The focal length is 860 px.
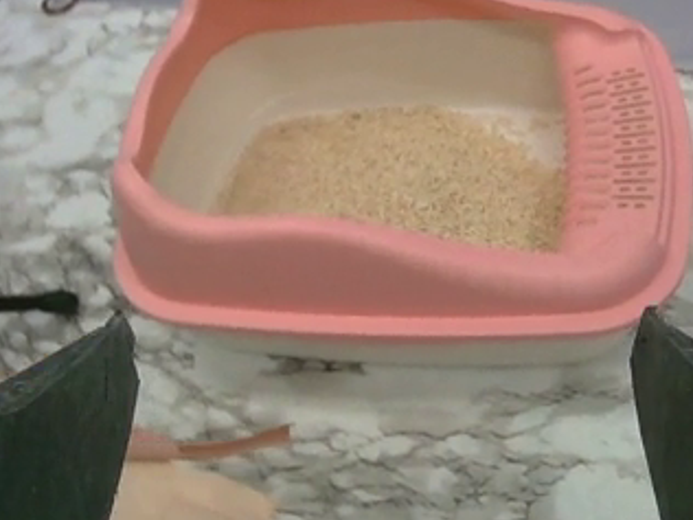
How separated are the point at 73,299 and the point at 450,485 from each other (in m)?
0.314

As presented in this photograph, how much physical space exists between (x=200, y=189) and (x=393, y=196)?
14.2cm

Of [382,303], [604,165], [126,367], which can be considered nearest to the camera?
[126,367]

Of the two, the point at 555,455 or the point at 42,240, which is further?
the point at 42,240

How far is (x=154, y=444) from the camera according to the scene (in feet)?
1.366

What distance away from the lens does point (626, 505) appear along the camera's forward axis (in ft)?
1.585

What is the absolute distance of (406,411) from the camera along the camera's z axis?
1.804ft

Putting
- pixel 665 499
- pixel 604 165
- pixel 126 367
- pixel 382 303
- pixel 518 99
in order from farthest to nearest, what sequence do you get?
pixel 518 99 → pixel 604 165 → pixel 382 303 → pixel 126 367 → pixel 665 499

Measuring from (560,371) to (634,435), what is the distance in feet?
0.202

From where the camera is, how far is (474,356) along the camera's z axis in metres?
0.537

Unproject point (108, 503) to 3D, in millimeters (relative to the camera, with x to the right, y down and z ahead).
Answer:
(-37, 38, 140)

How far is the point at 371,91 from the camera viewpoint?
0.700 m

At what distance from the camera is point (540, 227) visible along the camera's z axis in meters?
0.600

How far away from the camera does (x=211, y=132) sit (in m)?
0.680

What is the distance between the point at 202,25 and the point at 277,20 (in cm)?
6.8

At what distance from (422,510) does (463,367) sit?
0.097 metres

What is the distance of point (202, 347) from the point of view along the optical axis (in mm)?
612

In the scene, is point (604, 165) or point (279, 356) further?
point (279, 356)

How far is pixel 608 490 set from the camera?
1.609ft

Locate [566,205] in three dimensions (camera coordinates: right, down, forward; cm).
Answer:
(13.7, -3.4, 52.3)

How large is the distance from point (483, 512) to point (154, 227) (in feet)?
0.817

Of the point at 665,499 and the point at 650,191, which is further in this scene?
the point at 650,191

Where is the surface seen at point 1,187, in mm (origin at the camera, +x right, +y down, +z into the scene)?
(-293, -62, 757)
